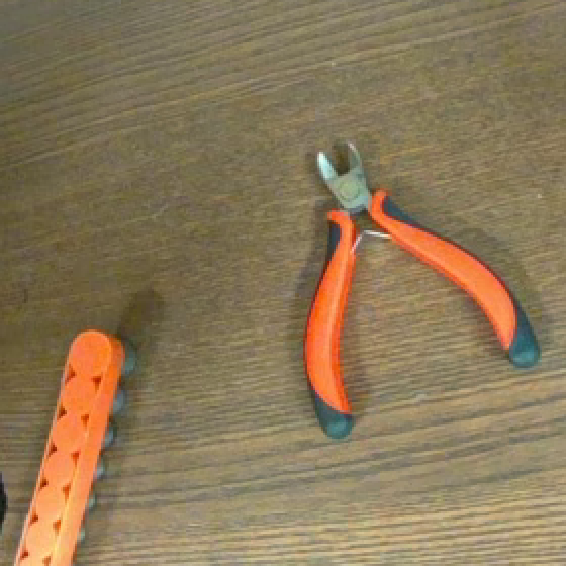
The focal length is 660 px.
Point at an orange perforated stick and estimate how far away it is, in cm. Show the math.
Position in the image: (93, 399)
Edge pixels: (43, 463), (96, 477)
Size in the image = √((96 - 43)² + (477 - 463)²) = 55 px
Actual size ≈ 2.0 cm
Distance from the camera = focal length · actual size / size in the image = 660 · 2.0 / 55 = 24.0 cm
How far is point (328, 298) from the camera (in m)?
0.241
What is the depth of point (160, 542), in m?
0.248
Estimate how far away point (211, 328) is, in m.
0.266
